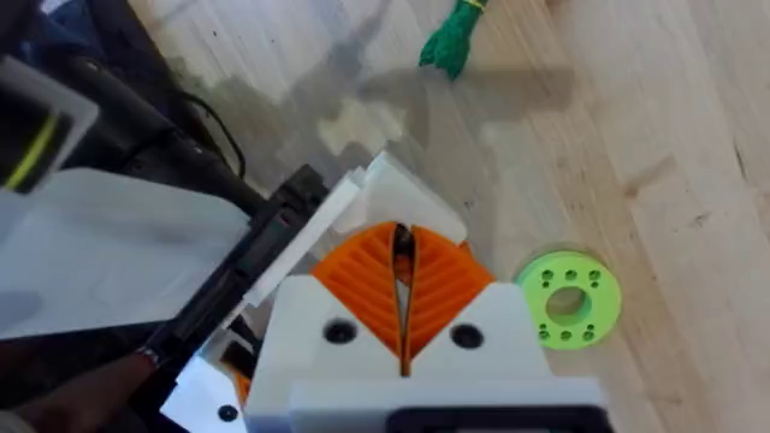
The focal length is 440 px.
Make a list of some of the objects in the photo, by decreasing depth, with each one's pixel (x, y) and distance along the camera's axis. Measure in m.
1. green plastic ring: [592, 316], 0.380 m
2. green rope bundle: [448, 49], 0.326 m

